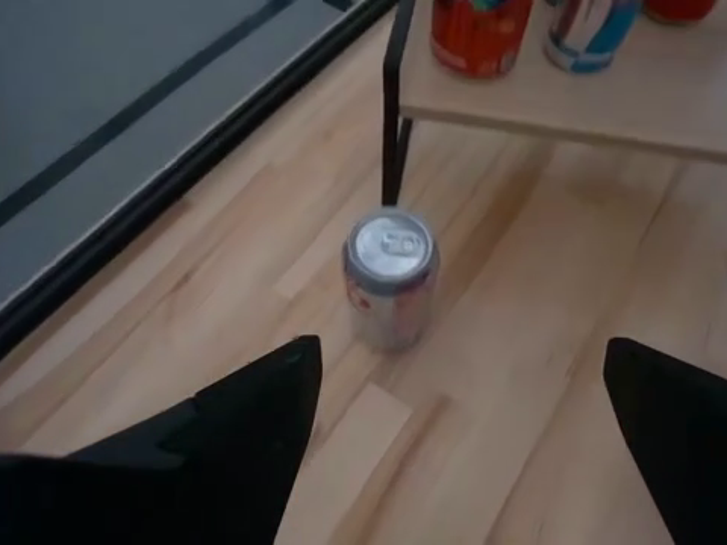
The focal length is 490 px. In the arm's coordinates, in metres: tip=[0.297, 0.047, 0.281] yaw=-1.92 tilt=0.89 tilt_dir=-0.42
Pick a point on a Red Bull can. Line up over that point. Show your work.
Red Bull can: pixel (579, 32)
Spot straight below the gripper: (403, 506)
Offset right in the picture ≈ 0.102 m
Offset up in the picture ≈ 0.272 m
Picture right, in the arm's axes = (cos(yaw), sin(yaw)) = (cos(-1.92), sin(-1.92)) = (-0.342, -0.940)
Picture up, in the arm's axes = (-sin(yaw), cos(yaw)) = (0.940, -0.342)
Move = offset right × picture right + offset up × picture up = 0.102 × (-0.342, -0.940) + 0.272 × (0.940, -0.342) = (0.221, -0.189) m
New position = tip + move = (0.297, 0.047) + (0.221, -0.189) = (0.518, -0.142) m
Distance to move = √(0.221² + (-0.189)²) = 0.291 m
Lined up before the move (within 0.02 m)? 0.291 ≥ 0.02, so no
